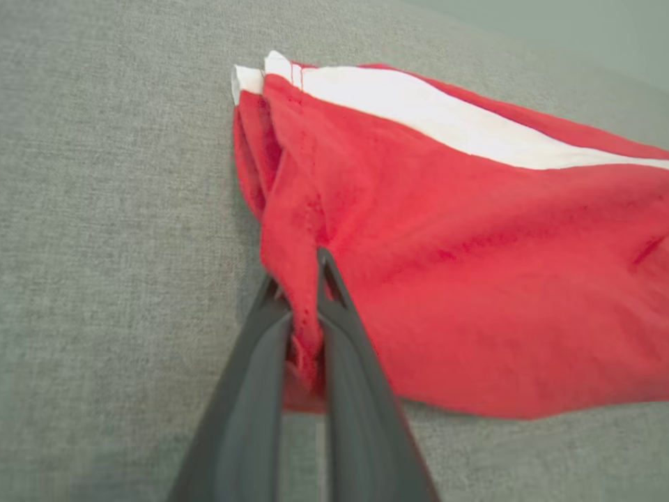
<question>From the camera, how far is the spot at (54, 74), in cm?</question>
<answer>about 11.8 cm</answer>
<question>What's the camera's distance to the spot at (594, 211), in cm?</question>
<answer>about 17.3 cm</answer>
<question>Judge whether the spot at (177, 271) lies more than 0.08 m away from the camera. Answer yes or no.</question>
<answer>yes</answer>
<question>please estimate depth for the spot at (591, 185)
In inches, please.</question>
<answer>about 6.8 in</answer>
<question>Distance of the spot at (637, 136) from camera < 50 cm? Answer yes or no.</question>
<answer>yes</answer>
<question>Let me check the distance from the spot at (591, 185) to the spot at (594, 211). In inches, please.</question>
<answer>about 0.5 in</answer>
